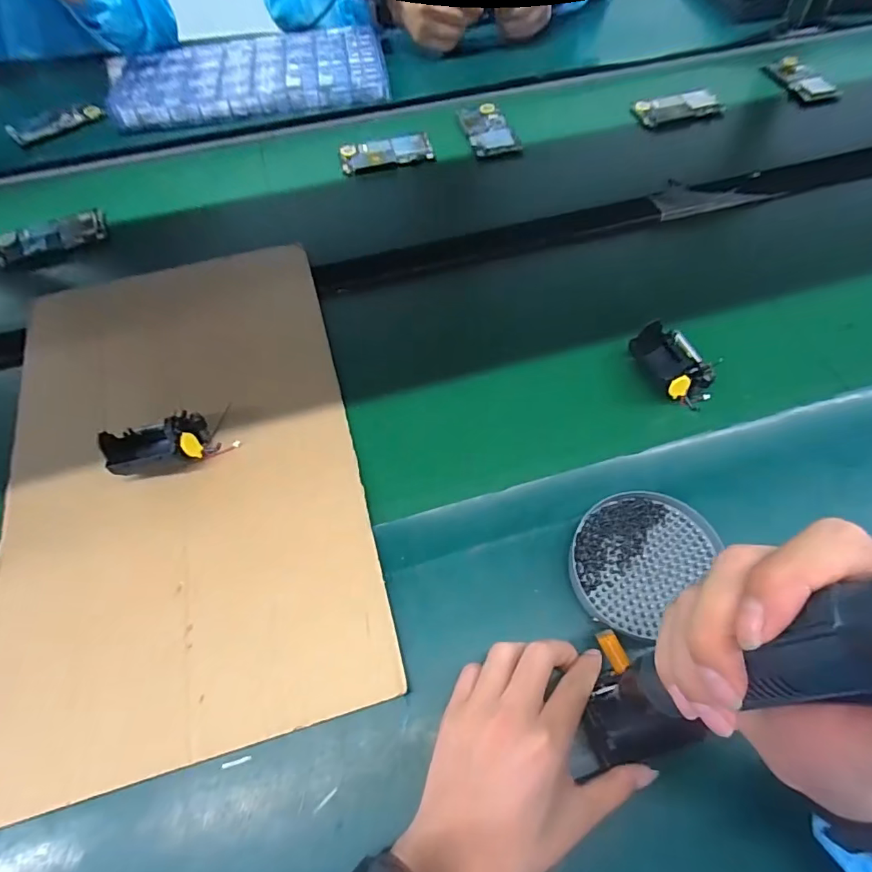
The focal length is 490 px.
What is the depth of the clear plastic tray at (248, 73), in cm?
73.0
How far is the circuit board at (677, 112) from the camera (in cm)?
70.1
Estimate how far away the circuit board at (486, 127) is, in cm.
67.7
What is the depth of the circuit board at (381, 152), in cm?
65.8
